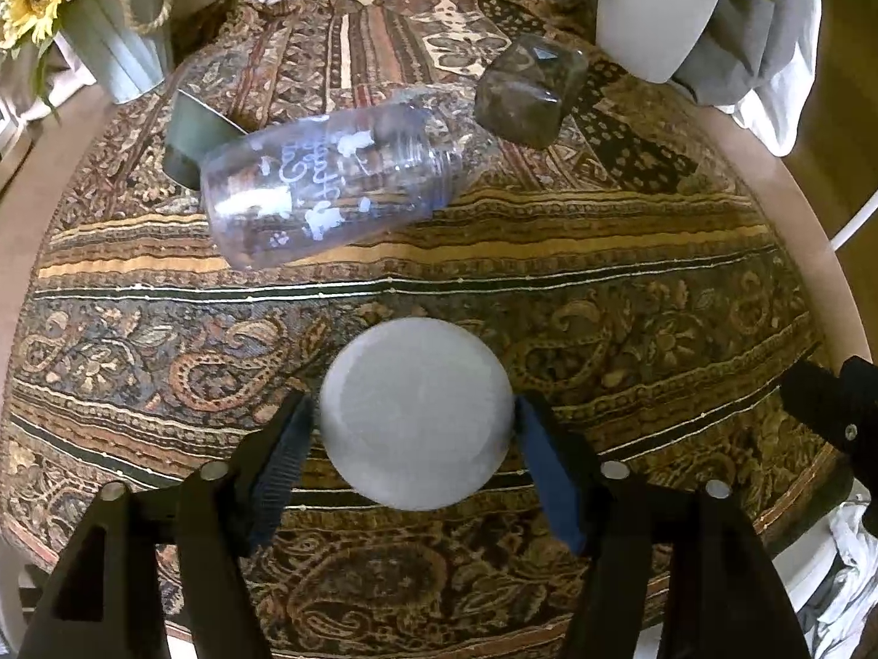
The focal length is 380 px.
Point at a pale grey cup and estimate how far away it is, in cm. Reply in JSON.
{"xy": [417, 412], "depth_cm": 10.8}
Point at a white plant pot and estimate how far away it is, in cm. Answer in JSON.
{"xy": [652, 23], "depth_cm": 27.3}
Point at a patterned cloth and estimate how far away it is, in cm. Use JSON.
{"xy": [603, 263], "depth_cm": 20.3}
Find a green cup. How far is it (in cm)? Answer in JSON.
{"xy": [197, 134], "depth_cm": 19.5}
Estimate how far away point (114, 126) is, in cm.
28.3
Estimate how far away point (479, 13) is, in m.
0.381
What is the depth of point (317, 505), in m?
0.145
